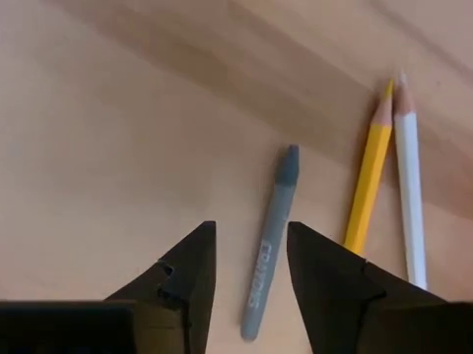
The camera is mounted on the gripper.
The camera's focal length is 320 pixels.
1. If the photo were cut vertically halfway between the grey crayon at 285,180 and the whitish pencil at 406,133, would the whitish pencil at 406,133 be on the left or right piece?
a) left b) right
b)
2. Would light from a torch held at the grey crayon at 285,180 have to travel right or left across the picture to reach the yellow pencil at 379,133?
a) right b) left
a)
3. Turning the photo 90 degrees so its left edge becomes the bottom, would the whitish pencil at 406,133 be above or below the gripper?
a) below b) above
b)
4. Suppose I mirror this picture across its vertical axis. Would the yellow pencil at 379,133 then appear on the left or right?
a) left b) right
a)
